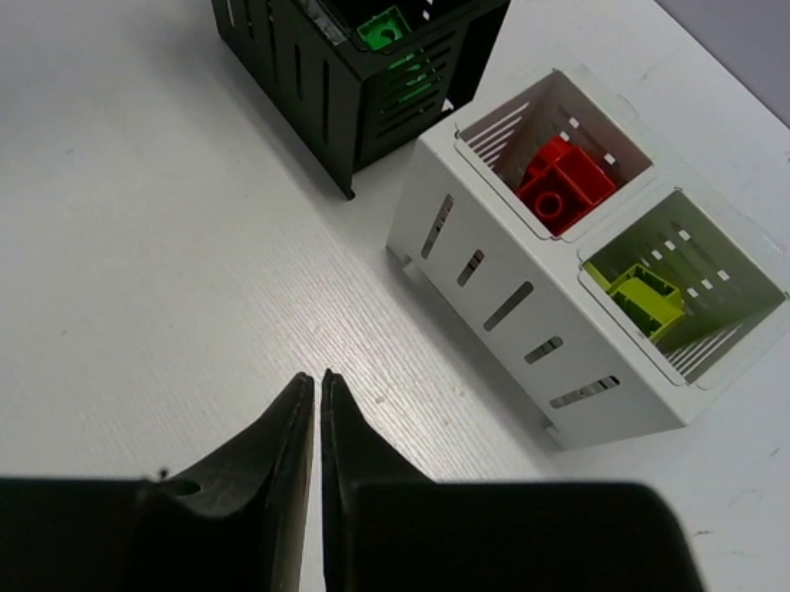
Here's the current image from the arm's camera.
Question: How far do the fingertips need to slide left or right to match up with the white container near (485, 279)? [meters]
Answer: 0.087 right

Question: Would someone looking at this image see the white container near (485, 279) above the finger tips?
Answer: yes

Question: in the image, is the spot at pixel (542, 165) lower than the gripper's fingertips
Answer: no

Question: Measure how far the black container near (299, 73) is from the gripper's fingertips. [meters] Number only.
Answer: 0.279

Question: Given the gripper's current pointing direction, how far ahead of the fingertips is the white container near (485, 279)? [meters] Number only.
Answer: 0.140

